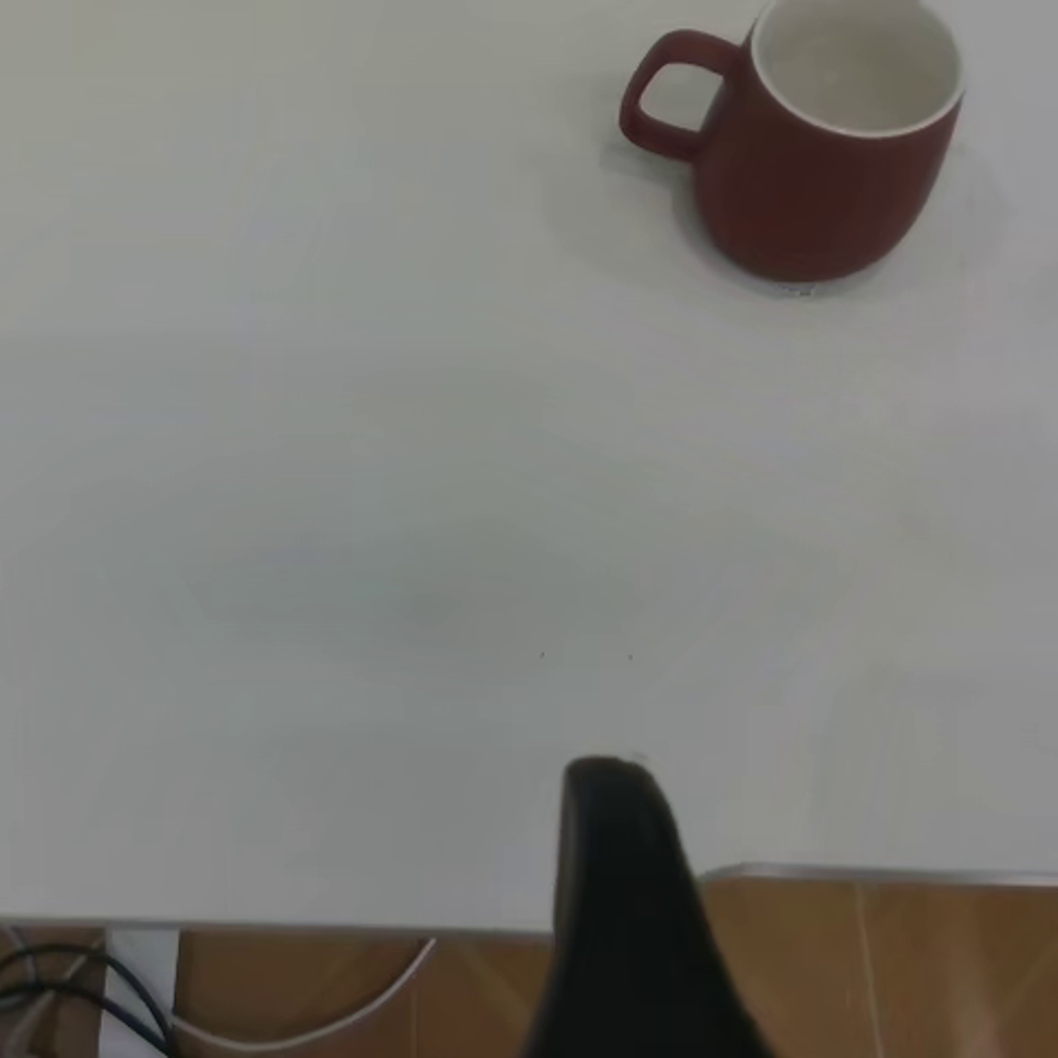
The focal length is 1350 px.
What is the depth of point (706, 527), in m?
0.527
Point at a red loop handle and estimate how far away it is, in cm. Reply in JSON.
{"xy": [693, 49], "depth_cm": 52.9}
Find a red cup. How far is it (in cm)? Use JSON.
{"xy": [816, 155], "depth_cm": 49.8}
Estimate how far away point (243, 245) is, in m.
0.584
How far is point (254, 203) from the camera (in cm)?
59.3
